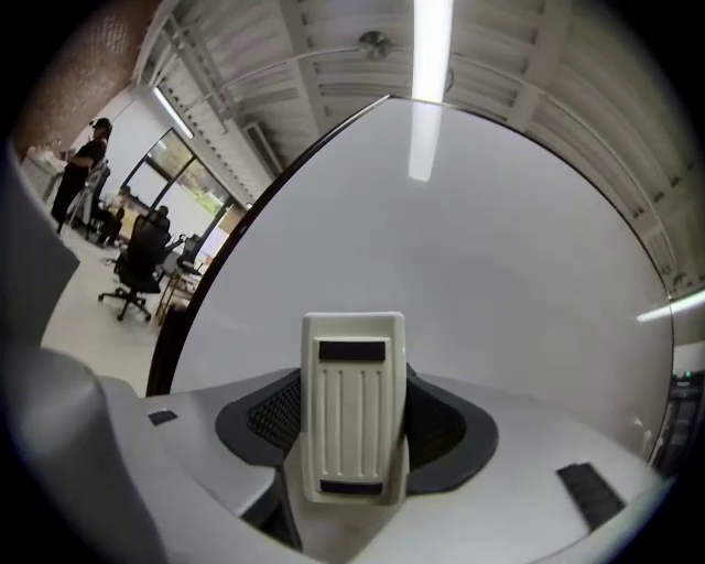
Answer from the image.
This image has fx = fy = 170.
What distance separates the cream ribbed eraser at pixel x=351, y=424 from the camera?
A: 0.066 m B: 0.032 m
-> A
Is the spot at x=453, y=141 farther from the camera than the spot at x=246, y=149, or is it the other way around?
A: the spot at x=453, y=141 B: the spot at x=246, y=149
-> B
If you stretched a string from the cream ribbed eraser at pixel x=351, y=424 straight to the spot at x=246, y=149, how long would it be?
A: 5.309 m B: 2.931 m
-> B
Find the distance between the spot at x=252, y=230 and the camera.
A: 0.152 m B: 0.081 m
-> A
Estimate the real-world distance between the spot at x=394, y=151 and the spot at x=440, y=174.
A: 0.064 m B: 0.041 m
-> A
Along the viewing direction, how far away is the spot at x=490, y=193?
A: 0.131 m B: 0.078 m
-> A
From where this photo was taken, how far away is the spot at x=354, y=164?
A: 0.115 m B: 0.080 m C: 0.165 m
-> C
